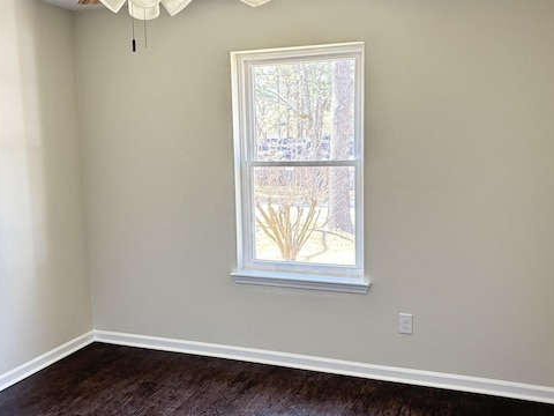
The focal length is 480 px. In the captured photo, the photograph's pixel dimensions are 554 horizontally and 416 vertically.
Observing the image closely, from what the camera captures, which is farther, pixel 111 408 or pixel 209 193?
pixel 209 193

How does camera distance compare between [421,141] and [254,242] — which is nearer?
[421,141]

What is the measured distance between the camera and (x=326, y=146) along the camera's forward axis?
9.87 feet

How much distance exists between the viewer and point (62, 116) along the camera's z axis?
10.9 feet

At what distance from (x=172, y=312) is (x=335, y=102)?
1.82m

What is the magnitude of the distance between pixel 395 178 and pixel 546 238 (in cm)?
86

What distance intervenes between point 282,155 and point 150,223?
1053mm

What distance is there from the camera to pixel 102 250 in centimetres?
354

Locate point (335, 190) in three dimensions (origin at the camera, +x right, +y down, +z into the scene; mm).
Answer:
(367, -112, 3026)

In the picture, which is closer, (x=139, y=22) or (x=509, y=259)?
(x=509, y=259)

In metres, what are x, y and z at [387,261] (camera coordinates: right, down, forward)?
(0.66, 0.32, 2.88)

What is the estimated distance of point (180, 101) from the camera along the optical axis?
3184mm

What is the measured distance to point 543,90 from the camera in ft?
8.12

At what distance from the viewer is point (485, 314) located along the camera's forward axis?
272 cm

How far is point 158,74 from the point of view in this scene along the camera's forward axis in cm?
322

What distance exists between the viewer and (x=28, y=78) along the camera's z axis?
10.0 feet

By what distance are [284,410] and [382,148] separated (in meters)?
1.57

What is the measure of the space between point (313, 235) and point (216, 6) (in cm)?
157

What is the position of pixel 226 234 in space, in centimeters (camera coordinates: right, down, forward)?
(-33, 17, 320)

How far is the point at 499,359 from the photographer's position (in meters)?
2.72

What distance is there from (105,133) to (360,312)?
2.13 metres
